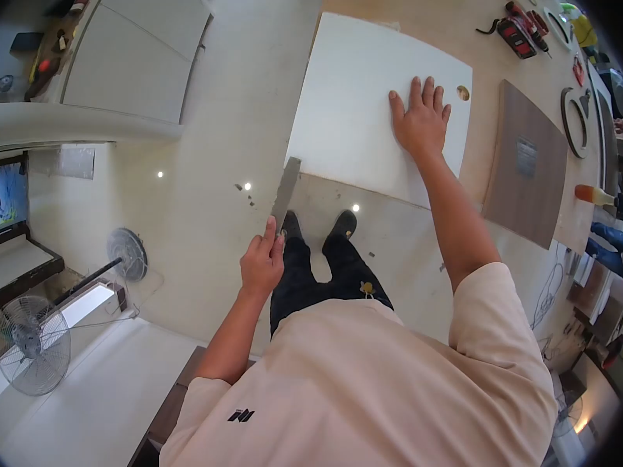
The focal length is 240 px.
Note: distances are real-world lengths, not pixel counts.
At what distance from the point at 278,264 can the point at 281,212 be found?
9.7 centimetres

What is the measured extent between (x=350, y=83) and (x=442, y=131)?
19.0cm

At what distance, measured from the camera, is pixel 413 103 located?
362 millimetres

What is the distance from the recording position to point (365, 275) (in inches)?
30.33

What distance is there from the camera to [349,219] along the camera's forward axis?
1207mm

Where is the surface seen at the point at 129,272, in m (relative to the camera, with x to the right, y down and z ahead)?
(-1.251, 0.270, 1.295)

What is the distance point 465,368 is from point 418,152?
1.079 ft

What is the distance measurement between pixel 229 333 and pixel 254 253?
0.15 m

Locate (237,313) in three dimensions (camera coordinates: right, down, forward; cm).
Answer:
(-13.3, 14.7, 40.7)

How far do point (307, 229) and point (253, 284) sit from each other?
82.2 cm

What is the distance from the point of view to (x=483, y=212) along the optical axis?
17.49 inches

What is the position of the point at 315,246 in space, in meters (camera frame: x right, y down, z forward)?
(0.022, 0.067, 1.238)

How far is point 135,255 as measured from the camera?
50.04 inches

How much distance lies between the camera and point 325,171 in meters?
0.41

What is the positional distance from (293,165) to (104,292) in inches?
69.57

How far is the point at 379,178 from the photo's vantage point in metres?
0.42

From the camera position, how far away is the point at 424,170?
1.165 ft

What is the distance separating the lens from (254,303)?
41.7 cm
